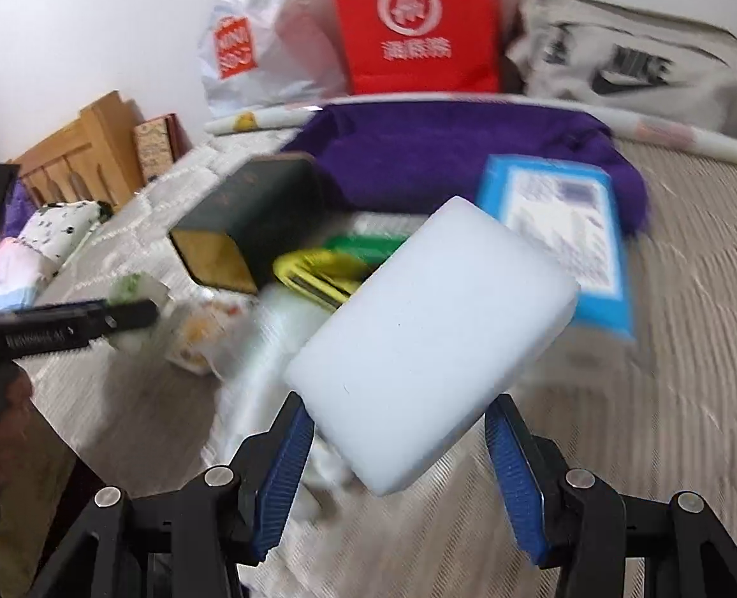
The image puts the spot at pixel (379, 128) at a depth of 472 mm.
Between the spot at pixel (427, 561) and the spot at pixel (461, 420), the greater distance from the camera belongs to the spot at pixel (427, 561).
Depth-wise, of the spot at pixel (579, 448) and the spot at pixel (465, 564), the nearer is the spot at pixel (465, 564).
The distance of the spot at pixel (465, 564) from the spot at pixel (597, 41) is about 554 mm.
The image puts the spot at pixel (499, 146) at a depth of 388 mm.
